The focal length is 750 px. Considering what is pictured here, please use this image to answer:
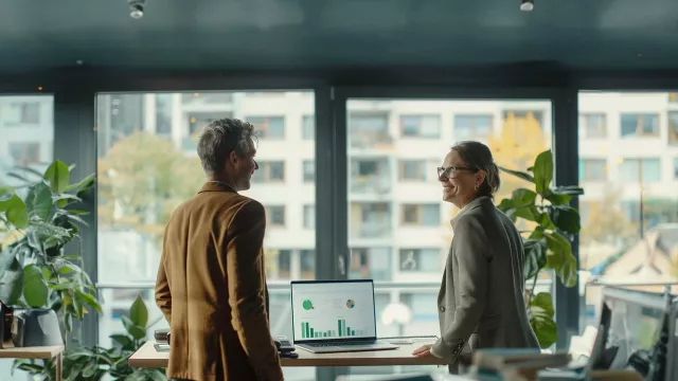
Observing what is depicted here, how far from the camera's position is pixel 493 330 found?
269cm

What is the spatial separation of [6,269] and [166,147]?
124 centimetres

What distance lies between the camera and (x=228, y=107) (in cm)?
475

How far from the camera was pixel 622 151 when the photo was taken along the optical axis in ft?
15.5

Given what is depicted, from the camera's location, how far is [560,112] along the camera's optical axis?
466cm

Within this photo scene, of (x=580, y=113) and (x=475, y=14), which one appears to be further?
(x=580, y=113)

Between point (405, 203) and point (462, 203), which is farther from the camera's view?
point (405, 203)

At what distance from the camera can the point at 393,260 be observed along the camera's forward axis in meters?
4.71

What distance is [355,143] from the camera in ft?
15.4

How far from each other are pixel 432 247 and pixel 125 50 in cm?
222

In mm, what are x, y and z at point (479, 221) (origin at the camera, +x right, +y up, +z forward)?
(511, -114, 2711)

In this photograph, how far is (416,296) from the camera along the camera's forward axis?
474cm

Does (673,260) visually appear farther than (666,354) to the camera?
Yes

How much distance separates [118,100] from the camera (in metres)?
4.76

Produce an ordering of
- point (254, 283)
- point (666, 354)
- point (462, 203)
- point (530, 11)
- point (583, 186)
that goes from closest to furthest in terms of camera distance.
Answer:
point (666, 354)
point (254, 283)
point (462, 203)
point (530, 11)
point (583, 186)

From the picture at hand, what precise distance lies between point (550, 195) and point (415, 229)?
92 centimetres

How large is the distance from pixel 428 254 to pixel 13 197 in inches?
96.4

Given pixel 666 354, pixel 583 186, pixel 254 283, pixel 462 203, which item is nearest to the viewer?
pixel 666 354

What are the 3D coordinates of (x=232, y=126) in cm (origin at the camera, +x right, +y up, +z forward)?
(-36, 22, 253)

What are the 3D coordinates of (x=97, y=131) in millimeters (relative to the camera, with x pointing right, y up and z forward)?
(-1540, 376, 4762)

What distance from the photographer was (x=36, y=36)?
4.10 meters

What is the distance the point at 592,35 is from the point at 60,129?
324cm

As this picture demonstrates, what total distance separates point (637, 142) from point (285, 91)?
2.26 m
